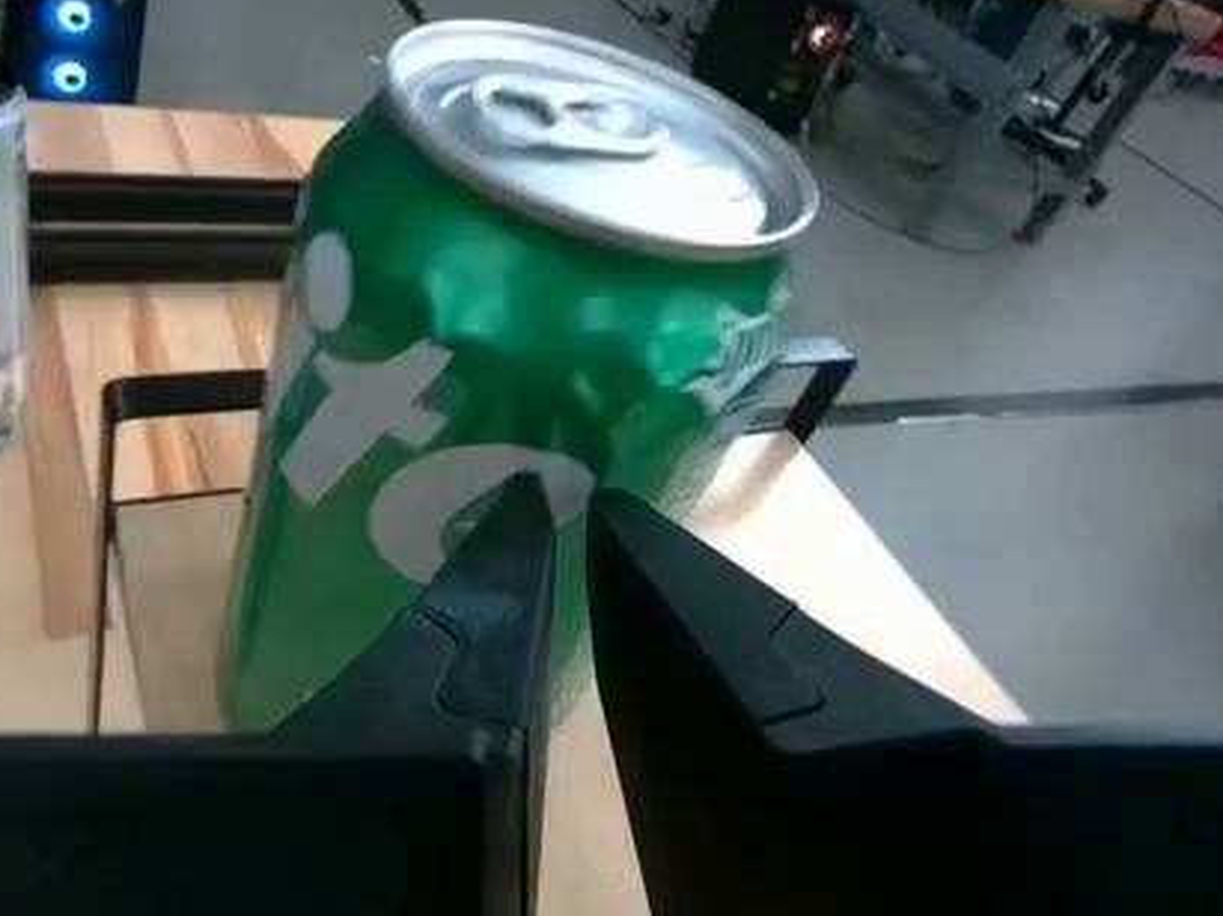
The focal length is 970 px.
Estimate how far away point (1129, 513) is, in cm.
216.9
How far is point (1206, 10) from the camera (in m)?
2.720
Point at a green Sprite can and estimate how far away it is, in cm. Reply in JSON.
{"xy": [557, 206], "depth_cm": 10.6}
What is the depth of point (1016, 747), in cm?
3.6
